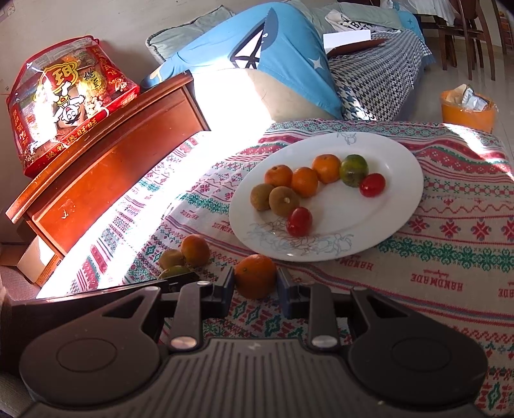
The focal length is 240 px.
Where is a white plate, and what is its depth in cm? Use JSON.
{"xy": [350, 222], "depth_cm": 19.0}
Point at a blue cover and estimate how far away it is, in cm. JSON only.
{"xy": [270, 38], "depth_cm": 30.0}
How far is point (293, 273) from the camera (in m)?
0.173
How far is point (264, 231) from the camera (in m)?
0.218
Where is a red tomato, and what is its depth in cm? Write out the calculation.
Pixel: (298, 224)
Edge pixels: (287, 219), (311, 223)
Apparent size = √((311 - 287)² + (223 - 219)²) = 24 px
Actual size ≈ 2.1 cm
Distance = focal length × actual size / apparent size = 240 × 2.1 / 24 = 21.0 cm
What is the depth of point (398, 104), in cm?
65.2
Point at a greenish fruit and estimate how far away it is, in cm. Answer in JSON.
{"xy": [354, 168], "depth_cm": 20.6}
